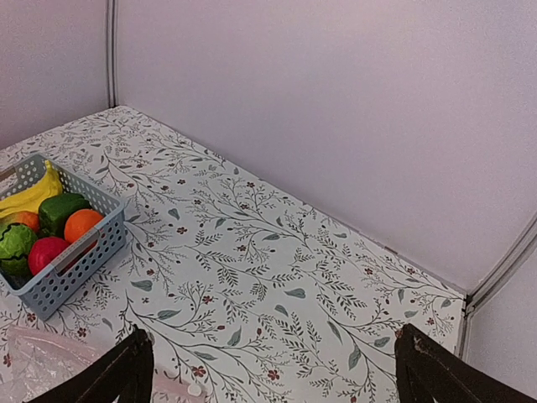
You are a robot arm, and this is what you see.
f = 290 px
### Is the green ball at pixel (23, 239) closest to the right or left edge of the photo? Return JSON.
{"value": "left"}

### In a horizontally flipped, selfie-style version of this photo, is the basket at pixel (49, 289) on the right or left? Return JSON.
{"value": "right"}

